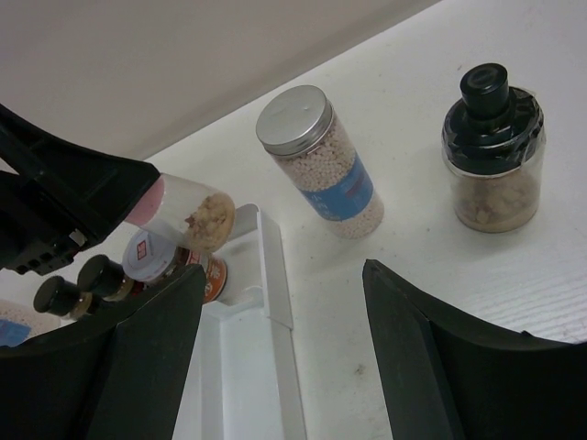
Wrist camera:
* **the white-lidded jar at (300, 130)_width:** 55 mm
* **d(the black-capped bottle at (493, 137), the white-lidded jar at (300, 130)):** 122 mm
